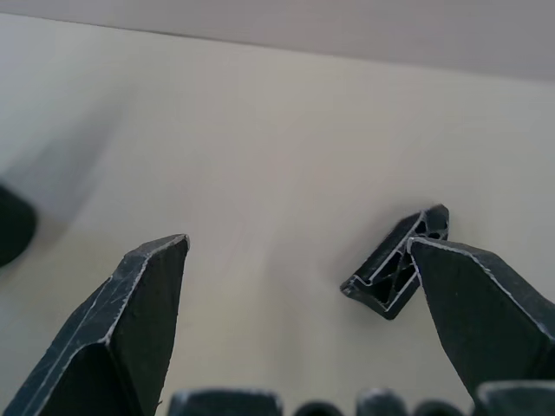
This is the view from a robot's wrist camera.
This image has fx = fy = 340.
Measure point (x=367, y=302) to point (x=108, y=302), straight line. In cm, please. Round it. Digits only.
12
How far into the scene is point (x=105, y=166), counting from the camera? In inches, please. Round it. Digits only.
9
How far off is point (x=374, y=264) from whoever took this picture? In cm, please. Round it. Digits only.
16
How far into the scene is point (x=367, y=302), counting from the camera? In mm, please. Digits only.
156
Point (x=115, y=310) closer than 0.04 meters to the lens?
no
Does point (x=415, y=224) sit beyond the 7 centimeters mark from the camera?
yes
